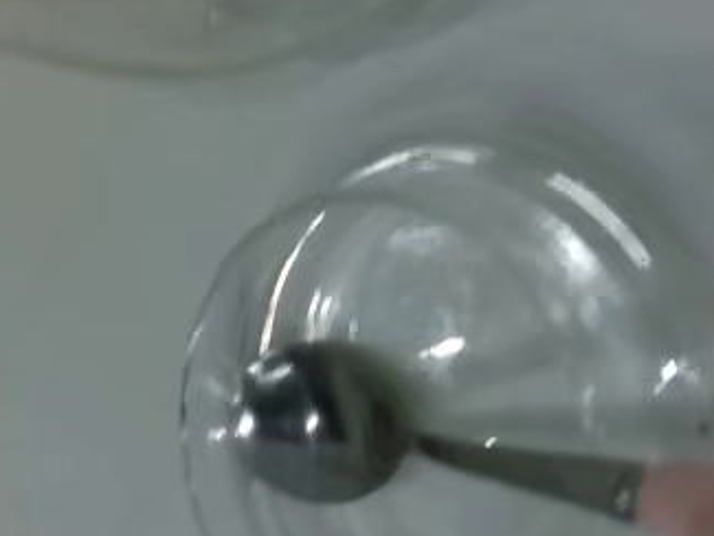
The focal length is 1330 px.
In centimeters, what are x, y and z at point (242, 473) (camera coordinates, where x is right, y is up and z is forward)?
(-2.0, -3.7, 23.7)

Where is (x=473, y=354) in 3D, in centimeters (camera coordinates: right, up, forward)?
(1.8, -1.3, 20.4)

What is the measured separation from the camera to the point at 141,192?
0.245 meters

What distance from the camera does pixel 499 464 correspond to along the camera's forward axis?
0.667 ft

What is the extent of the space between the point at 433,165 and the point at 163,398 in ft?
0.247

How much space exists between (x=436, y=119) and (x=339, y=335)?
0.040m

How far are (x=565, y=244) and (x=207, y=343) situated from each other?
0.245ft

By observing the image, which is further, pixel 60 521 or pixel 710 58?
pixel 60 521

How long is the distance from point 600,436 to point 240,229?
0.074 meters

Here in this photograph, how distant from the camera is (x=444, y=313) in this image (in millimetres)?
207

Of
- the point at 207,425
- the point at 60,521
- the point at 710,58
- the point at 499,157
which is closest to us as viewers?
the point at 710,58

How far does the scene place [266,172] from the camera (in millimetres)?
226

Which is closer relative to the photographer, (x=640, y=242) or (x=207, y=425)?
(x=640, y=242)

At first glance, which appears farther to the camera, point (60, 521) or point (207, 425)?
point (60, 521)

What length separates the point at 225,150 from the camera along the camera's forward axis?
9.09 inches

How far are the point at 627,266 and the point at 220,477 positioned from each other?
0.090m

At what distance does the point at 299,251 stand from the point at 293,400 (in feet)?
0.083

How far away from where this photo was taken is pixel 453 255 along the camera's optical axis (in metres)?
0.205

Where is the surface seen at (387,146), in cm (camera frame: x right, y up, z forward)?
(0.5, 1.9, 21.0)

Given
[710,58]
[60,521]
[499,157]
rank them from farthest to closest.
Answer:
1. [60,521]
2. [499,157]
3. [710,58]

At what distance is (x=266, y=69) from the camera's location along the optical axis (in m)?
0.223

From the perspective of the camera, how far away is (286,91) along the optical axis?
8.71 inches

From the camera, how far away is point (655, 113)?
182mm
